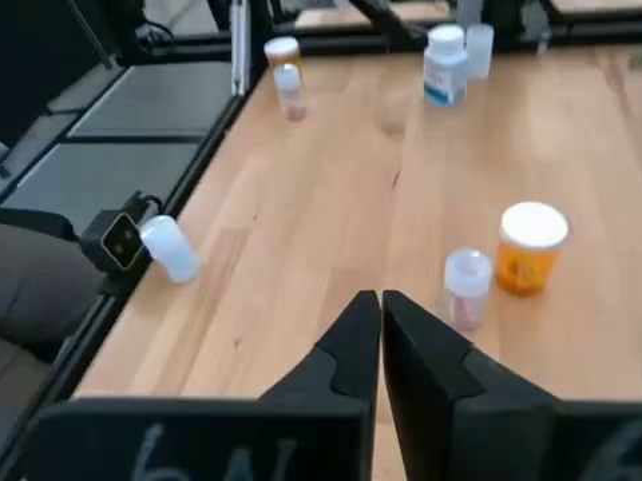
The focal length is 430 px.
<question>Any idea how far the spot at (x=62, y=381) is from the orange bottle @ (x=527, y=247), in m? Round it.</question>
<answer>Around 0.38 m</answer>
<question>How much greater is the camera distance to the orange bottle @ (x=527, y=247) than to the spot at (x=419, y=420), in m? Round it.</question>
<answer>Around 0.22 m</answer>
<question>For this image, determine the depth of the spot at (x=62, y=381). Give it in m. Round it.</question>
<answer>Around 0.37 m</answer>
<question>What's the range from the camera to the spot at (x=162, y=345), in m? Round it.</question>
<answer>Around 0.37 m</answer>
<question>Is the spot at (x=24, y=271) less than 1 m out from the lens?</question>
<answer>Yes</answer>
<question>Which one is deeper in the image, the spot at (x=96, y=151) or the spot at (x=183, y=437)?</question>
<answer>The spot at (x=96, y=151)</answer>
<question>Depth estimate for the spot at (x=249, y=71), please. Give it in m. Round it.</question>
<answer>Around 0.66 m</answer>
<question>How far apart are the spot at (x=183, y=437) and the spot at (x=419, y=420) in real space, point to point, in m? Round it.</question>
<answer>Around 0.05 m</answer>
